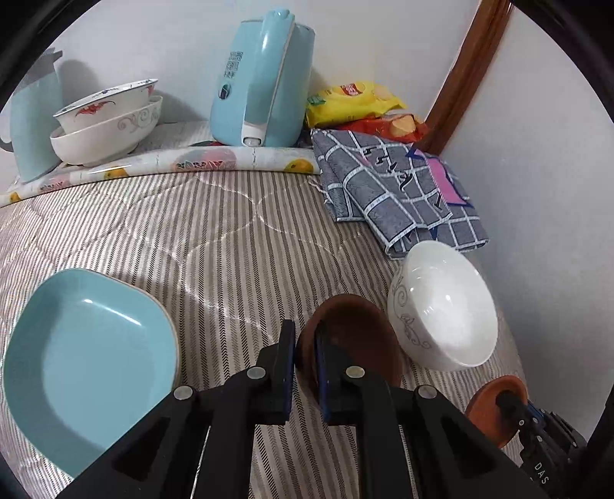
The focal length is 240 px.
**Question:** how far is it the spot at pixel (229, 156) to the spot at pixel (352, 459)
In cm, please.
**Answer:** 33.1 centimetres

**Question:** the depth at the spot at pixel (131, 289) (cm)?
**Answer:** Roughly 13.1 centimetres.

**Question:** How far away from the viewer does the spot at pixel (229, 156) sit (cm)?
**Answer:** Close to 25.7 centimetres.

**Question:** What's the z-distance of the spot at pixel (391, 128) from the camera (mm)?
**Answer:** I'd estimate 303 millimetres.

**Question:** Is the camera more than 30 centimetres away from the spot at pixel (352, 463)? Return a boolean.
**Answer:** false

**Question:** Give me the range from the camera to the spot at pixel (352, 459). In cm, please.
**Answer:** 12.8 centimetres from the camera.

